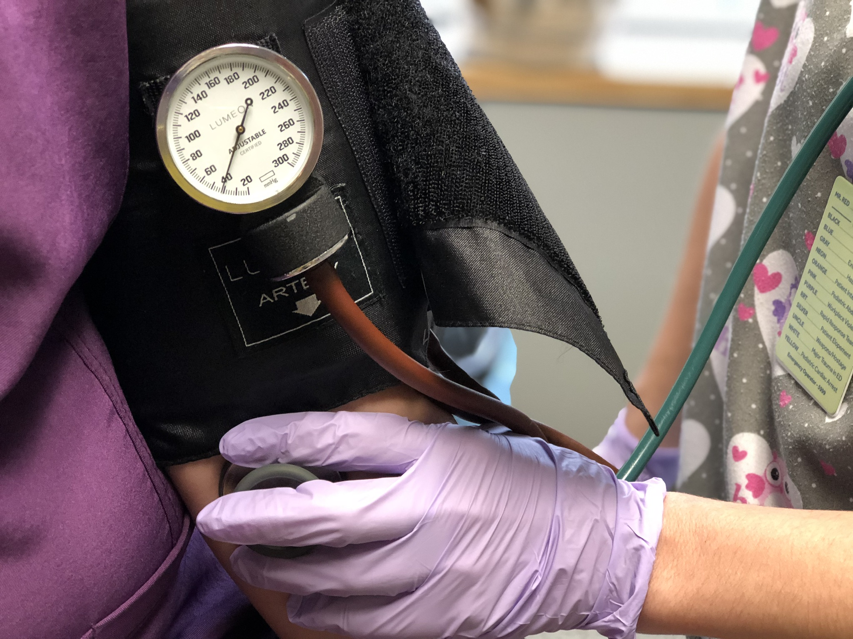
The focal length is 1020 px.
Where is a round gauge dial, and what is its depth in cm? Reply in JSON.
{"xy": [239, 128], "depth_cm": 34.9}
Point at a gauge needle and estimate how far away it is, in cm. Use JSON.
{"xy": [235, 140], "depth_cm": 35.0}
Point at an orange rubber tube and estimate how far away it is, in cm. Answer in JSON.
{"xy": [420, 371], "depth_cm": 38.5}
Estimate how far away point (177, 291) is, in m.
0.373
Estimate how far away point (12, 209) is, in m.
0.333
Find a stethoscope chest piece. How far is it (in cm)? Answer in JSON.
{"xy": [272, 481], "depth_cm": 40.4}
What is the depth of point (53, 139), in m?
0.342
